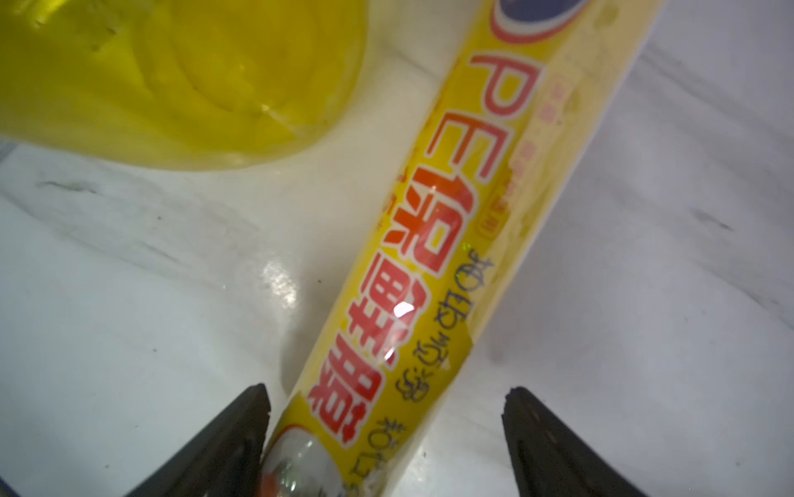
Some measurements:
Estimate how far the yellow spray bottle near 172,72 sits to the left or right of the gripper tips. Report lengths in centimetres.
7.1 cm to the left or so.
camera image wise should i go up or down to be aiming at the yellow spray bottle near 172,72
The gripper should go up.
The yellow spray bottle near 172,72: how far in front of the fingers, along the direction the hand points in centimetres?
About 4.1 cm, forward only.
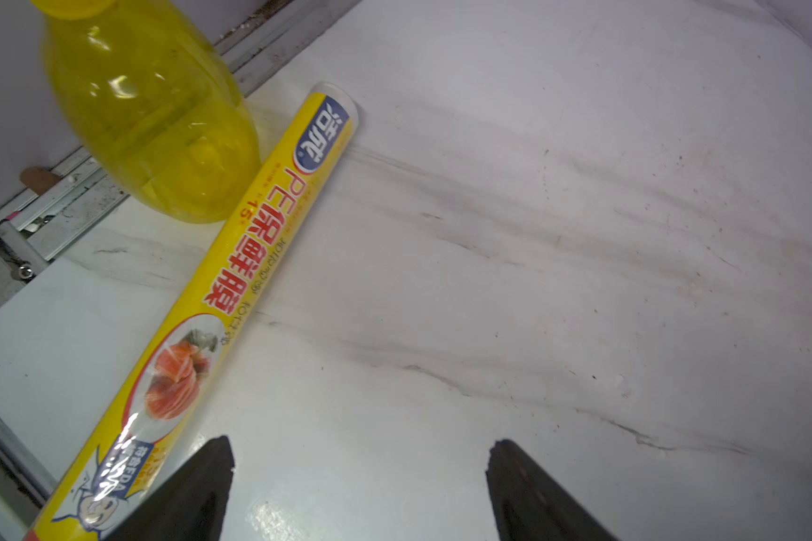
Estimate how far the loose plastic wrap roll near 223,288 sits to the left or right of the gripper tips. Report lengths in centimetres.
8.1 cm to the left or so.
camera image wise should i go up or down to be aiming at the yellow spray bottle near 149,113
The gripper should go up.
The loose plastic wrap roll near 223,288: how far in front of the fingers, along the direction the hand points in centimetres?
About 9.7 cm, forward only.
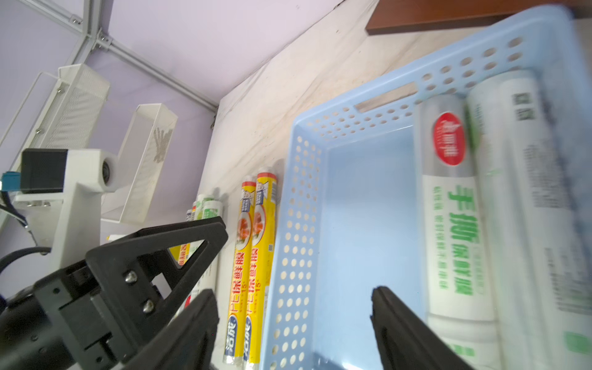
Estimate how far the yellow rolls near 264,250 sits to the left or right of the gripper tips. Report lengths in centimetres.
5.1 cm to the left or so.
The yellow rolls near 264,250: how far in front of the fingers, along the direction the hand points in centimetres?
About 20.9 cm, forward only.
